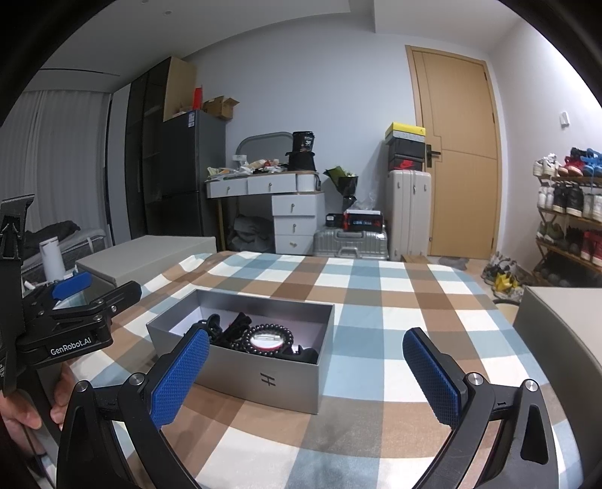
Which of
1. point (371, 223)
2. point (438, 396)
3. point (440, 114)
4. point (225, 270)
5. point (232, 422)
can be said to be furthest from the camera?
point (440, 114)

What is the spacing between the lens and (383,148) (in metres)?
1.783

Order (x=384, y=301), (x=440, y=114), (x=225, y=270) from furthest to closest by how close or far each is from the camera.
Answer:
(x=440, y=114) → (x=225, y=270) → (x=384, y=301)

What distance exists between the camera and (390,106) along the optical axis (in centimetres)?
163.2

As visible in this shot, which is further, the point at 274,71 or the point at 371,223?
the point at 274,71

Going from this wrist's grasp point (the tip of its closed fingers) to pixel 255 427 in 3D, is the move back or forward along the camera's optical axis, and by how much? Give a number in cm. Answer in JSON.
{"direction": "forward", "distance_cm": 2.6}

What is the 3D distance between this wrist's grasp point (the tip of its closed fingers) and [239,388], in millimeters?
113

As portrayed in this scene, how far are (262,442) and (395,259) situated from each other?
1570 mm

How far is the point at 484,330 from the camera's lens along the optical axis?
0.254m

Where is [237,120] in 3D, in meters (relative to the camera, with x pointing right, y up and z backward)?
(-0.706, 1.438, -1.977)

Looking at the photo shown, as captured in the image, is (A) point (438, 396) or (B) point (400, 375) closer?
(A) point (438, 396)

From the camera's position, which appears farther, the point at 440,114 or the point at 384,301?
the point at 440,114

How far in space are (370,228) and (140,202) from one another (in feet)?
7.899

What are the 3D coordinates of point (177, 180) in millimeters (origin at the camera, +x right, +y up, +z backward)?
(-1193, 742, -1800)

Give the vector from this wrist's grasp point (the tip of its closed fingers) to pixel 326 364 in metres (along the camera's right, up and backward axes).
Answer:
(0.017, -0.058, -0.068)

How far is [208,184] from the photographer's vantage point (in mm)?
1817

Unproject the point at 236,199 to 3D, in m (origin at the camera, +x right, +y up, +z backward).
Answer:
(-0.707, 0.618, -2.202)

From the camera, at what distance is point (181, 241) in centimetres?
63.8

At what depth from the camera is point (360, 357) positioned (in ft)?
0.800

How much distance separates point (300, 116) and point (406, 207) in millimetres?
1284

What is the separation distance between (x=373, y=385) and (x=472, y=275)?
1.777 meters

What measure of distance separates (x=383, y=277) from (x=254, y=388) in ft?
1.179

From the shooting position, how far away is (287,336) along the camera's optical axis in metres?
0.228

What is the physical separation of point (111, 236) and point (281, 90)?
278.9 cm

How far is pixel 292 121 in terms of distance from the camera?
1.875 m

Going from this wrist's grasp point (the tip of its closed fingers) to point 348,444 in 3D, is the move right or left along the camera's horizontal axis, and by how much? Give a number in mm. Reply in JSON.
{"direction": "right", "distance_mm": 32}

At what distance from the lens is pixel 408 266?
522 millimetres
